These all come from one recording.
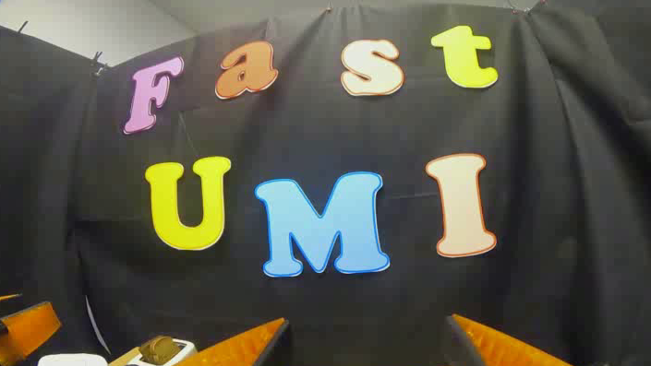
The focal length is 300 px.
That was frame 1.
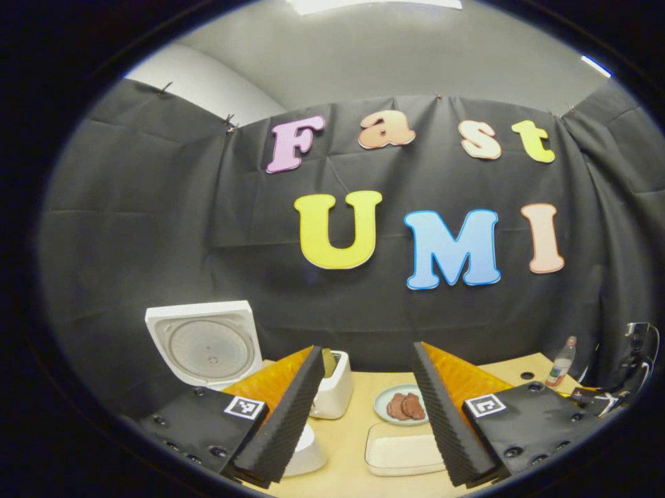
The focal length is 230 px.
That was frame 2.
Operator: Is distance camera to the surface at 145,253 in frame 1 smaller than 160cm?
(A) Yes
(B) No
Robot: A
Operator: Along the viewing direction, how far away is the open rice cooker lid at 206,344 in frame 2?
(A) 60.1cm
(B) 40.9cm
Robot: B
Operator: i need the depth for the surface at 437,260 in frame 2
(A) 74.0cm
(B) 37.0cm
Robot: A
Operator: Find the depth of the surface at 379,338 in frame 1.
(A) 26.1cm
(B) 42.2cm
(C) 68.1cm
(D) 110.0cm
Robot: C
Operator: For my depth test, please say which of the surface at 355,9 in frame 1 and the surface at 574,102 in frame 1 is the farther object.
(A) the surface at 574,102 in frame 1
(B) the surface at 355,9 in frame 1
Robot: B
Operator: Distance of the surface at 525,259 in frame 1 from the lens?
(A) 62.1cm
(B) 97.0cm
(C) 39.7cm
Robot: A
